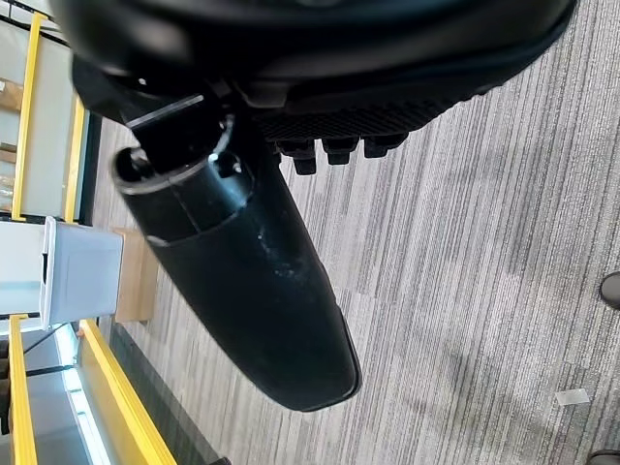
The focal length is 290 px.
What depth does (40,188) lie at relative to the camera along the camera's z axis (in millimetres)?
1917

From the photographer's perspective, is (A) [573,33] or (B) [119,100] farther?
(A) [573,33]

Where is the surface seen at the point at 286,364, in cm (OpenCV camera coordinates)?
(-0.5, 3.1, 7.3)

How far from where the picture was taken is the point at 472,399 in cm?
57.1

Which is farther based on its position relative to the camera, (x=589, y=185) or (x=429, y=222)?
(x=429, y=222)

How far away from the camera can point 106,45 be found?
0.044 meters

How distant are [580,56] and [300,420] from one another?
1020mm

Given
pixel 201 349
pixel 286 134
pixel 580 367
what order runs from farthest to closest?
pixel 201 349 → pixel 580 367 → pixel 286 134

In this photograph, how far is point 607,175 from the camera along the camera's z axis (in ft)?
1.533

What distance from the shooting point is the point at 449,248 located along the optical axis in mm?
616

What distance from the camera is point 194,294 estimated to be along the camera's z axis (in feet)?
0.210

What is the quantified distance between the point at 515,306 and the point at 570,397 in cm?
16.1

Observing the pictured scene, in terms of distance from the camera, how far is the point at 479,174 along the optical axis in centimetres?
58.6

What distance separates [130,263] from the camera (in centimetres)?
158.9

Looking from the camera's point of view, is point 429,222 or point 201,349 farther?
point 201,349

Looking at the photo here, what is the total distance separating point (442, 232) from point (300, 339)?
0.627 m

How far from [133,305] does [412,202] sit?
1598mm

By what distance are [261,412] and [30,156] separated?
2.134m

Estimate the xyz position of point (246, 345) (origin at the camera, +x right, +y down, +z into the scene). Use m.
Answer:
(-0.014, 0.024, 0.069)

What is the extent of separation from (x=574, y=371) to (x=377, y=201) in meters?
0.487

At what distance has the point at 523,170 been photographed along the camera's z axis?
54.0 cm

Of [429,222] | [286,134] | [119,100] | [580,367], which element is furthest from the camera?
[429,222]

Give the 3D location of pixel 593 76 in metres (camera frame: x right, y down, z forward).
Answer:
(0.476, -0.276, 0.477)
